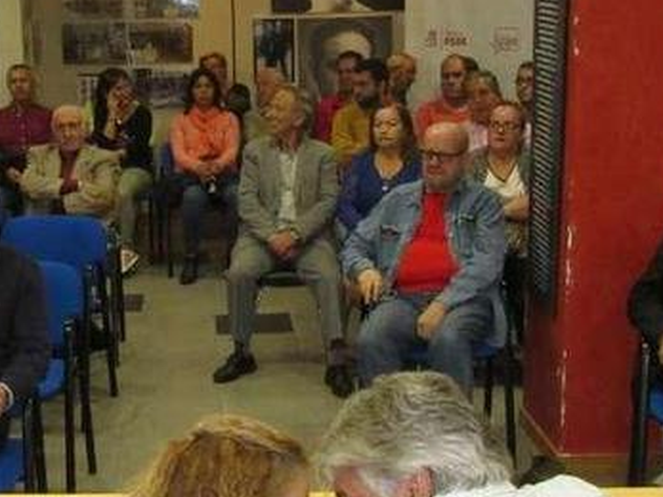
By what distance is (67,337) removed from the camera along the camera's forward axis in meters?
3.82

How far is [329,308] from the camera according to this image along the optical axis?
5263 millimetres

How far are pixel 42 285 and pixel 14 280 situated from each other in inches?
3.8

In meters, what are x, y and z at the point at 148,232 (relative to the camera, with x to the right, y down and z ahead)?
(-1.19, -0.10, 7.74)

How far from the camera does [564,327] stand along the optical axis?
4.09m

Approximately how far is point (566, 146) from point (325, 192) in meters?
1.85

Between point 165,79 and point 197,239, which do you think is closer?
point 197,239

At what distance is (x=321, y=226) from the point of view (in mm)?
5447

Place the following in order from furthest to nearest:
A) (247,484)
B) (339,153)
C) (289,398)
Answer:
(339,153)
(289,398)
(247,484)

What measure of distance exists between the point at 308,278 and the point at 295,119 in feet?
2.69

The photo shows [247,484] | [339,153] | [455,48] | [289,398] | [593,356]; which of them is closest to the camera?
[247,484]

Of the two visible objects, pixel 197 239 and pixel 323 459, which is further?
pixel 197 239

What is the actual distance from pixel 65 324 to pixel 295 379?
158cm

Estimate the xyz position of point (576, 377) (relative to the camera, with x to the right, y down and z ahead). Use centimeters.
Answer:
(82, 43, 412)

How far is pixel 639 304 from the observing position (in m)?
3.74

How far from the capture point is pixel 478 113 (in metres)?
6.68

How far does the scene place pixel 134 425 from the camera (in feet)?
15.4

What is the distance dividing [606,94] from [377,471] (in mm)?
2383

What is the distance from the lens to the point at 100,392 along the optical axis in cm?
508

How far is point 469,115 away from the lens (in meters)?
6.80

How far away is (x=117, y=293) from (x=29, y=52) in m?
3.92

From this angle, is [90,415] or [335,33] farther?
[335,33]

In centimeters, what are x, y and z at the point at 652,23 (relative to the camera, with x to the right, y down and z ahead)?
(98, -69, 382)
